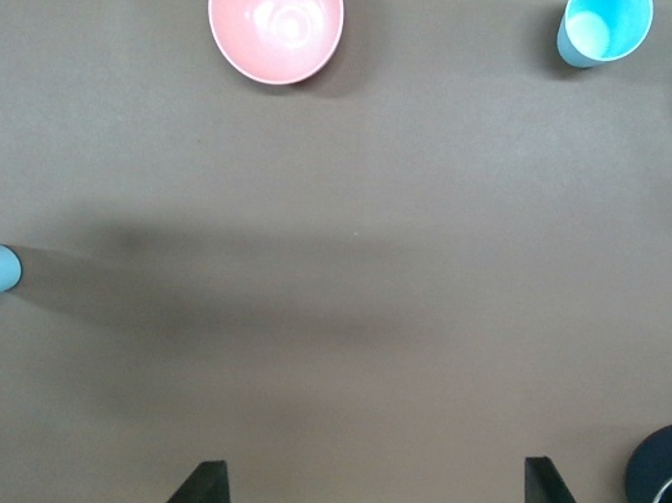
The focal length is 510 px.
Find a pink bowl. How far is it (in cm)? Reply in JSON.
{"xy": [274, 16], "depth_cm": 52.8}
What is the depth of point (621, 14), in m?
0.493
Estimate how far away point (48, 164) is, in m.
0.584
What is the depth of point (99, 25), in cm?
54.8
